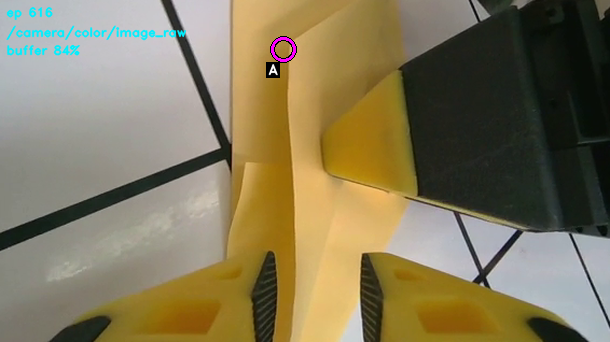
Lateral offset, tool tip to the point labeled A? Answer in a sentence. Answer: Measured sideways from the fingers, the position of the point labeled A is 0.5 inches to the left.
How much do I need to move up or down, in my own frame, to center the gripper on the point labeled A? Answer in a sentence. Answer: The vertical component of the point labeled A's offset from the gripper axis, in the wrist image, is 0.8 inches up.
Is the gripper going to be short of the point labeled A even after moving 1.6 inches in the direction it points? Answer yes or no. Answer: yes
